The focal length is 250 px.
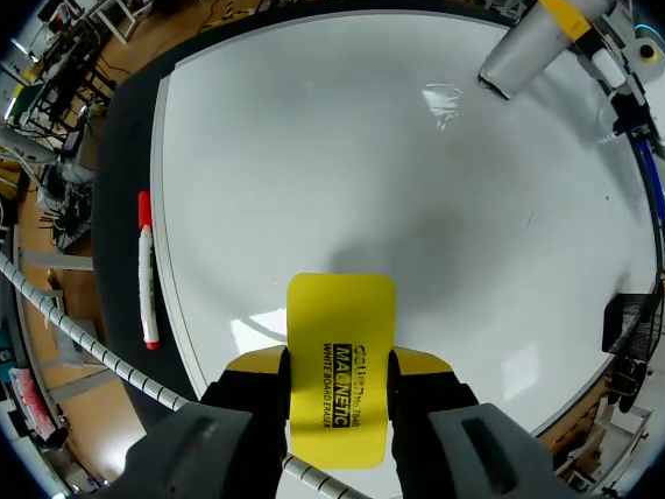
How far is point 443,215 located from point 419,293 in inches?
2.55

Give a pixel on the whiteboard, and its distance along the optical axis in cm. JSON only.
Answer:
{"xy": [345, 168], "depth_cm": 18.6}

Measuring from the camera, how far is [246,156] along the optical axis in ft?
0.620

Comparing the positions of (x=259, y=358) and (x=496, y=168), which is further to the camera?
(x=496, y=168)

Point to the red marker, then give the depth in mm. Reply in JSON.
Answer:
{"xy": [143, 272], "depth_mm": 178}

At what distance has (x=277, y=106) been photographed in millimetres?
193

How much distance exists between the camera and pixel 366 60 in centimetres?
19.6

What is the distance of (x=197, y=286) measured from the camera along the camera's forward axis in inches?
7.10

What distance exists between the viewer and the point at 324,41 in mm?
200

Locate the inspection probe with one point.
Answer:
[526,46]

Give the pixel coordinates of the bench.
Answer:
[119,190]

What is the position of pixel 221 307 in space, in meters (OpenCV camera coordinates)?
(-0.088, 0.046, 0.178)

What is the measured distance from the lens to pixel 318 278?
0.102m

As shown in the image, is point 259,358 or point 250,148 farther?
point 250,148

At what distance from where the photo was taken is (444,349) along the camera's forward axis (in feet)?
0.563

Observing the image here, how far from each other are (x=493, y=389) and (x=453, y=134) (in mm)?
242

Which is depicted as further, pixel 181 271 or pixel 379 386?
pixel 181 271

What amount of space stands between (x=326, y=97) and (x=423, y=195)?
0.404ft

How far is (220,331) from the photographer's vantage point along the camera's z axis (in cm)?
17.7

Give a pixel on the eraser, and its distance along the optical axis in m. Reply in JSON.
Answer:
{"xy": [340, 332], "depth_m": 0.098}

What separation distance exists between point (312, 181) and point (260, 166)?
47 millimetres

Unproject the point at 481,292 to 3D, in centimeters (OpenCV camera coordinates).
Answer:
(12.3, 3.6, 17.5)
